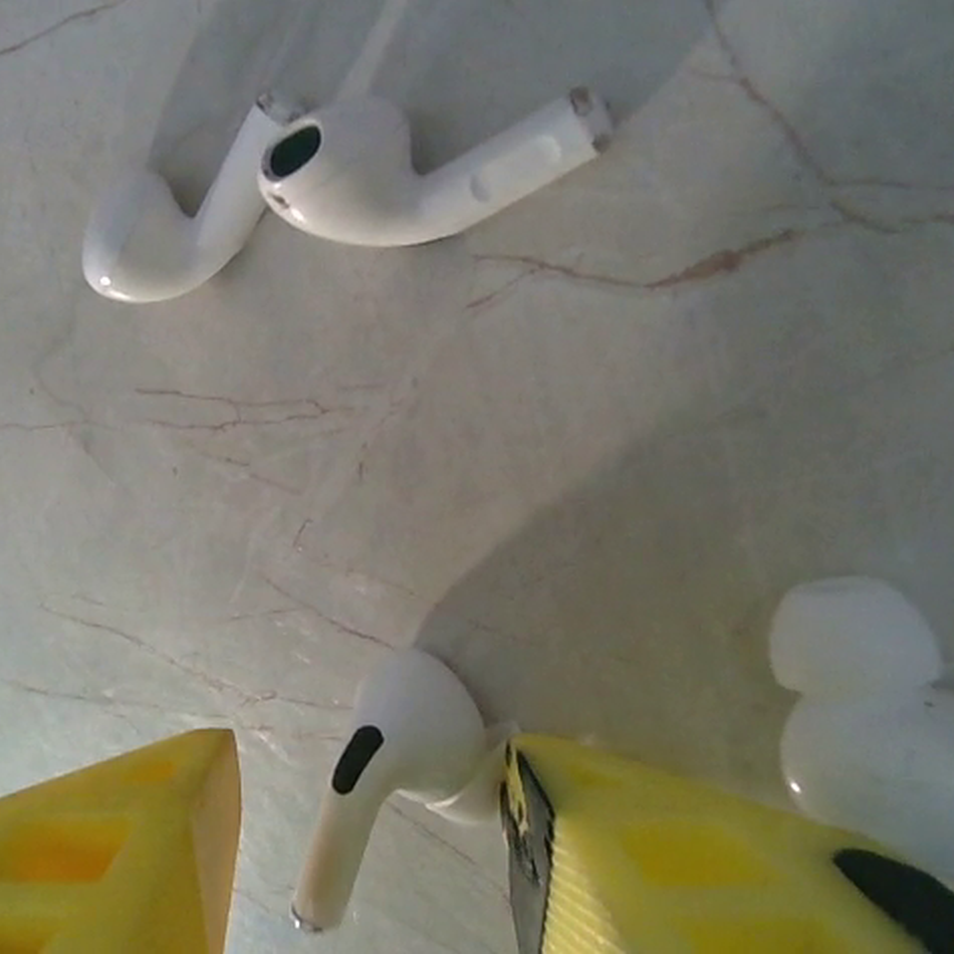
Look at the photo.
**Question:** In the left-right direction, how far is the white earbud near <336, 175> from the fingers?
**Answer:** Roughly 0.4 centimeters to the left.

**Question:** By how much should the gripper move forward to bring its tips level with the white earbud near <336, 175>?
**Answer:** About 1.1 centimeters, forward only.

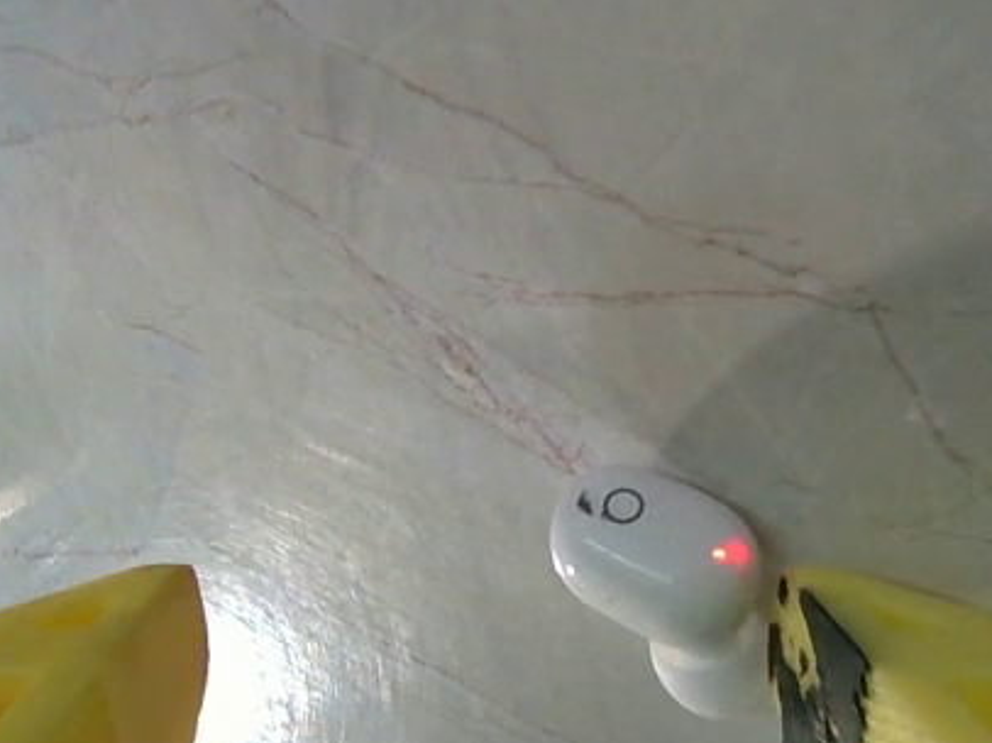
**Question:** In the left-right direction, how far is the earbud near <648, 551> from the fingers?
**Answer:** Roughly 1.6 centimeters to the right.

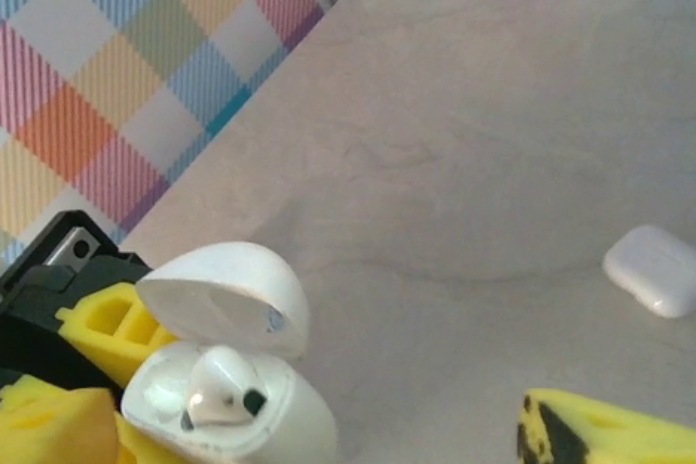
**Question:** In the left-right direction, how far is the lid near <223, 293> from the fingers?
**Answer:** Roughly 1.7 centimeters to the left.

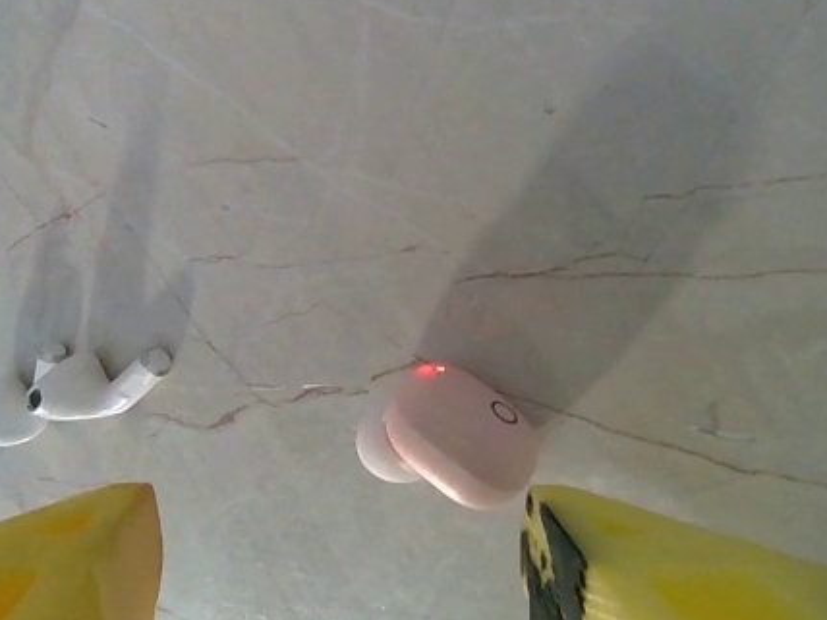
**Question:** In the left-right direction, how far is the pale pink earbud near <447, 429> from the fingers?
**Answer:** Roughly 1.5 centimeters to the right.

